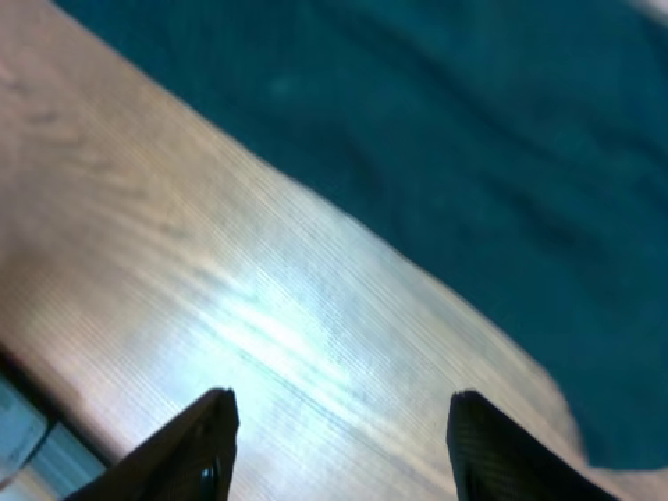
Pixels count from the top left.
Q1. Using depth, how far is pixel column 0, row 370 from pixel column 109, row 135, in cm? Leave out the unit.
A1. 22.9

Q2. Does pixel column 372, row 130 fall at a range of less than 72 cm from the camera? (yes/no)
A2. yes

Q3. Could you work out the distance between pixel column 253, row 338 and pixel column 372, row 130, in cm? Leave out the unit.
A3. 17.4

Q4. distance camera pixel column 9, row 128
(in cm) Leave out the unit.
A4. 36.8

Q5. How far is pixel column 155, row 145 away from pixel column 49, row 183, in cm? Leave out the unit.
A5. 10.5

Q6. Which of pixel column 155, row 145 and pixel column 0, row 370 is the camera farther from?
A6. pixel column 0, row 370

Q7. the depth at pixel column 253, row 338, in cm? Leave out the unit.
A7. 34.1

